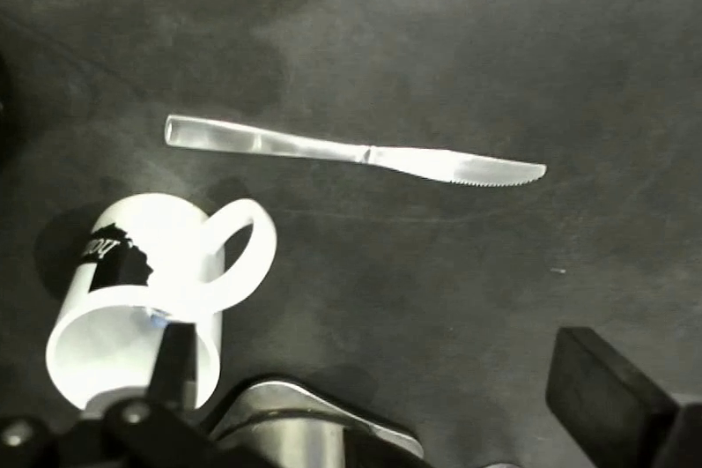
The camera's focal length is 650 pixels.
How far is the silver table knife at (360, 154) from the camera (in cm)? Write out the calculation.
Real size ≈ 21.8 cm
Edges: (165, 129), (538, 178)
Apparent size = sqrt((538 - 165)^2 + (178 - 129)^2) = 376 px
Distance from the camera = focal length * real size / apparent size = 650 * 21.8 / 376 = 37.7 cm
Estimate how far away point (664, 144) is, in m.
0.365
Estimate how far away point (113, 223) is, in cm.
35.8
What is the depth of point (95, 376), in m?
0.338
